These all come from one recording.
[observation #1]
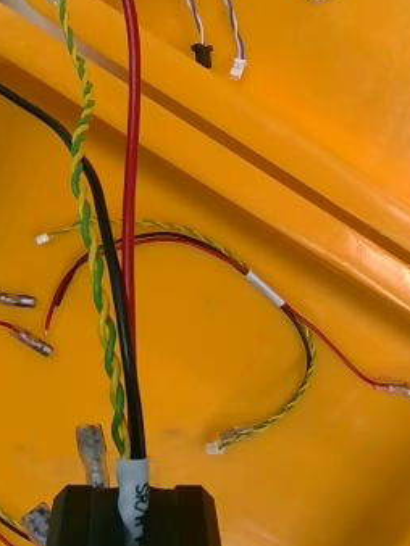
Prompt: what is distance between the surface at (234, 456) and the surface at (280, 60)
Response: Measured point to point, the surface at (234, 456) and the surface at (280, 60) are 194 mm apart.

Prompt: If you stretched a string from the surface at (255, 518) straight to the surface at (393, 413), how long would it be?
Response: The real-world distance between the surface at (255, 518) and the surface at (393, 413) is approximately 88 mm.

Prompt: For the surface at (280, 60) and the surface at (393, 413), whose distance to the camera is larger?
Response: As for the surface at (280, 60) and the surface at (393, 413), the farther away is the surface at (393, 413).

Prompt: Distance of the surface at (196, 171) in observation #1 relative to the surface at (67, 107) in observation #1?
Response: In the real scene, the surface at (67, 107) in observation #1 and the surface at (196, 171) in observation #1 are separated by 82 mm, point to point.

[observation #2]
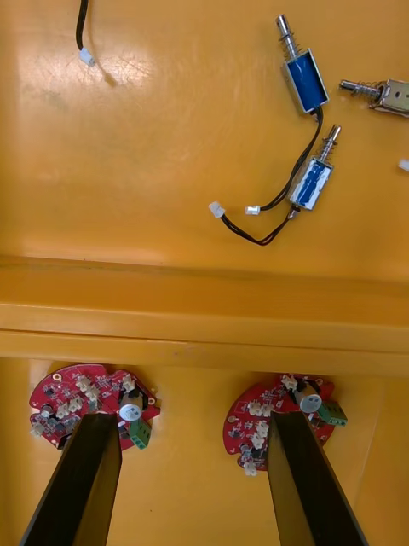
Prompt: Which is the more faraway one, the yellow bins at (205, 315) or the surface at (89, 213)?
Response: Depth comparison of the yellow bins at (205, 315) and the surface at (89, 213): the farther is the surface at (89, 213).

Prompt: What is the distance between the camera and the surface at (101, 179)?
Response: Along the camera's viewing axis, the surface at (101, 179) is 212 mm out.

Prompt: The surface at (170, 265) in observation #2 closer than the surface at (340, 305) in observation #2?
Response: No.

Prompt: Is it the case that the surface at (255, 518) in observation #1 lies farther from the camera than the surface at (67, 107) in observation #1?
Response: Yes.

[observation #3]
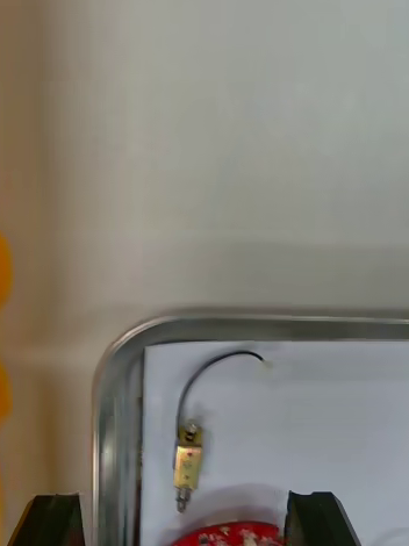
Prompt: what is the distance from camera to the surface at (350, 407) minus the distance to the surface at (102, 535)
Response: Taking the surface at (102, 535) as the reference, the surface at (350, 407) is farther away by 41 mm.

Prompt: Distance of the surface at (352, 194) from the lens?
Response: The range from the camera to the surface at (352, 194) is 235 mm.

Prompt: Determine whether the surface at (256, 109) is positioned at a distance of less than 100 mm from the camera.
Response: No.

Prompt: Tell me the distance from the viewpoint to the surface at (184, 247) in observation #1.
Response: The estimated depth of the surface at (184, 247) in observation #1 from the camera is 299 mm.

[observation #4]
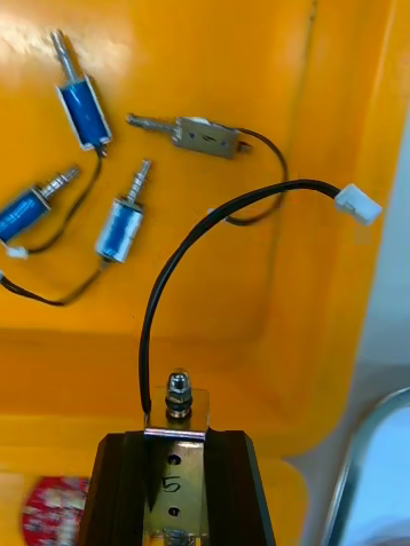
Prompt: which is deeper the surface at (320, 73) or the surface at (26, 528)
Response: As for the surface at (320, 73) and the surface at (26, 528), the farther away is the surface at (26, 528).

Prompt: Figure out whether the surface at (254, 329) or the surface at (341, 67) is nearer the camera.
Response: Of the surface at (341, 67) and the surface at (254, 329), the one in front from the camera's view is the surface at (341, 67).

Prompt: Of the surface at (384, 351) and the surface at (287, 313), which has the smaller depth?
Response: Weighing the surface at (384, 351) against the surface at (287, 313) for camera distance, the nearer is the surface at (287, 313).

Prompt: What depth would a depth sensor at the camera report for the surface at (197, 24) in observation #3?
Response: The range from the camera to the surface at (197, 24) in observation #3 is 201 mm.

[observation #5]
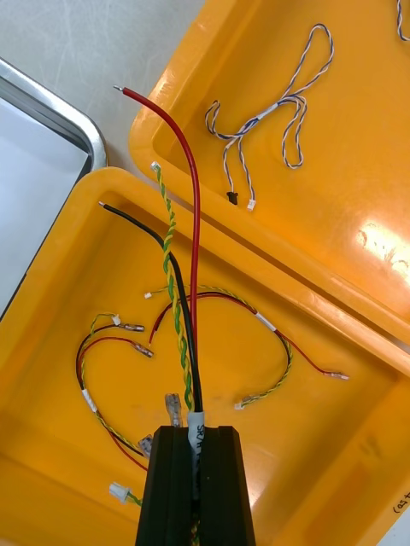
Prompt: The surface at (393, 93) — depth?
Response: In camera coordinates, the surface at (393, 93) has a depth of 273 mm.

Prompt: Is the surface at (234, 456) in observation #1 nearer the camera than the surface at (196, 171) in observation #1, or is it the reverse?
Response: From the camera's viewpoint, the closer of the surface at (234, 456) in observation #1 and the surface at (196, 171) in observation #1 is the surface at (196, 171) in observation #1.

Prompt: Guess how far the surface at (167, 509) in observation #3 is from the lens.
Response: Looking through the camera, the surface at (167, 509) in observation #3 is about 263 mm away.

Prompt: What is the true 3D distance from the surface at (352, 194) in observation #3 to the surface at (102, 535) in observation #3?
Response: The real-world distance between the surface at (352, 194) in observation #3 and the surface at (102, 535) in observation #3 is approximately 216 mm.

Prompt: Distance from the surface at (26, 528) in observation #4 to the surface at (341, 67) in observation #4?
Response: Taking depth into account, the surface at (341, 67) in observation #4 and the surface at (26, 528) in observation #4 are 299 mm apart.

